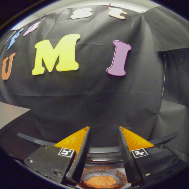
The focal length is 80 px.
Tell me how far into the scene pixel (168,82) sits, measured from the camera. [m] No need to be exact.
0.40 meters
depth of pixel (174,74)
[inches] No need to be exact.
14 inches
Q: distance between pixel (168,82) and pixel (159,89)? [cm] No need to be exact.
9 centimeters
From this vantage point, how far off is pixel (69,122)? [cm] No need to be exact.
48 centimeters
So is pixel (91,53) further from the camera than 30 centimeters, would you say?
yes
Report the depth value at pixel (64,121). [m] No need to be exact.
0.47 meters
